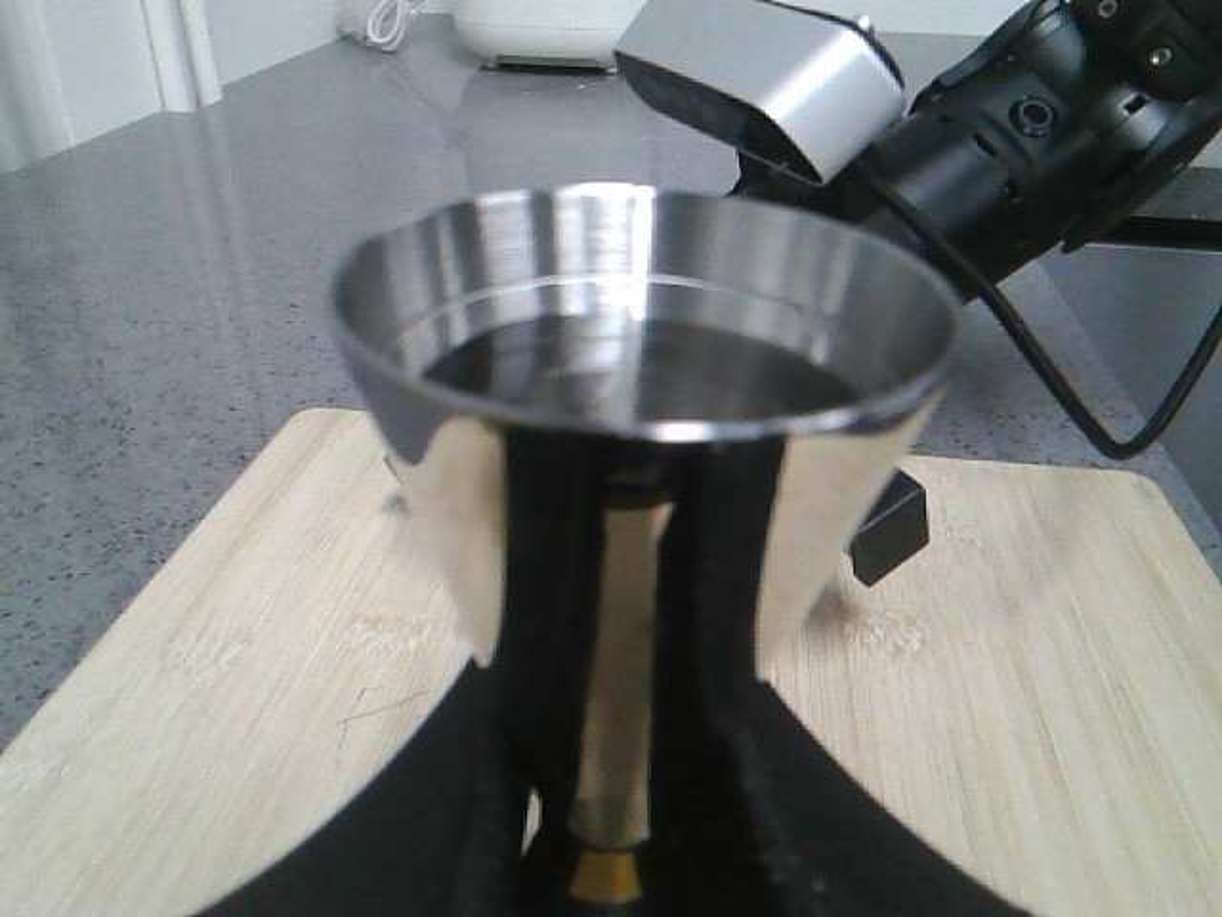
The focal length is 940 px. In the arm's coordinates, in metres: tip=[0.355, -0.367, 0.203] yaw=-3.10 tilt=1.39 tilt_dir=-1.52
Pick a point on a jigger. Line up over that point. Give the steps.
Jigger: pixel (646, 400)
Spot straight below the gripper: (608, 688)
Gap right in the picture: about 0.005 m
Gap up in the picture: about 0.001 m
Picture right, in the arm's axes = (cos(yaw), sin(yaw)) = (cos(-3.10), sin(-3.10)) = (-0.999, -0.042)
Picture up, in the arm's axes = (-sin(yaw), cos(yaw)) = (0.042, -0.999)
Move = gap right * picture right + gap up * picture up = 0.005 * (-0.999, -0.042) + 0.001 * (0.042, -0.999) = (-0.005, -0.001) m
Target = tip + move = (0.355, -0.367) + (-0.005, -0.001) = (0.350, -0.368) m
Distance to move = sqrt((-0.005)^2 + (-0.001)^2) = 0.005 m
Lined up to begin with (within 0.02 m)? 0.005 < 0.02, so yes
